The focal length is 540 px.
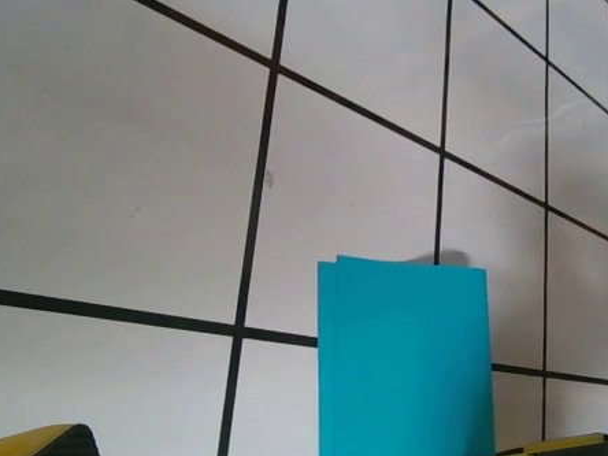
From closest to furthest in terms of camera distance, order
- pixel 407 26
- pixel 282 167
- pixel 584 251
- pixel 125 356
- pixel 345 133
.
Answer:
1. pixel 125 356
2. pixel 282 167
3. pixel 345 133
4. pixel 407 26
5. pixel 584 251

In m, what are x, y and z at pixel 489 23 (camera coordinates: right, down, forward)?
(0.107, -0.117, 0.309)

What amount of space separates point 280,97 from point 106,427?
128 mm

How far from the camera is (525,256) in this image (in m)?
0.299

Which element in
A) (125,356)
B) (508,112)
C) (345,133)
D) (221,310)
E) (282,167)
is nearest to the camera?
(125,356)

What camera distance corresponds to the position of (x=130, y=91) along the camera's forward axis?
6.85 inches

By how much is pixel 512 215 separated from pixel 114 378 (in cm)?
22.7

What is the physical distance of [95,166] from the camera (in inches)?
6.44

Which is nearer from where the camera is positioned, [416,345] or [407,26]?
[416,345]

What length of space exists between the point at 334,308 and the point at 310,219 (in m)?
0.036

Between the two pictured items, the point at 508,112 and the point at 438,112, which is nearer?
the point at 438,112

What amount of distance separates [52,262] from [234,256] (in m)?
0.057

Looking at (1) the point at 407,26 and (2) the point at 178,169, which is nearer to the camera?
(2) the point at 178,169

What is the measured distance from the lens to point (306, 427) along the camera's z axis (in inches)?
7.64

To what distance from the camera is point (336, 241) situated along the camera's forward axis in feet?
0.707

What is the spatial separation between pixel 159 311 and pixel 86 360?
0.025m

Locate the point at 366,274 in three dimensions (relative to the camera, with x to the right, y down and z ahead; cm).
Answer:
(2.6, 1.9, 22.3)

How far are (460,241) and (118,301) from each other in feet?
0.551

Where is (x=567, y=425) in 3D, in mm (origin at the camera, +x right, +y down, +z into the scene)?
(156, 117, 303)

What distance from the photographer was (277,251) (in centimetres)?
19.8

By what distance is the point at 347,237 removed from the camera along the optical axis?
0.718 feet

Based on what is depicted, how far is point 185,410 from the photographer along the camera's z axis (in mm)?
168

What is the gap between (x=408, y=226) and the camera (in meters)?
0.242
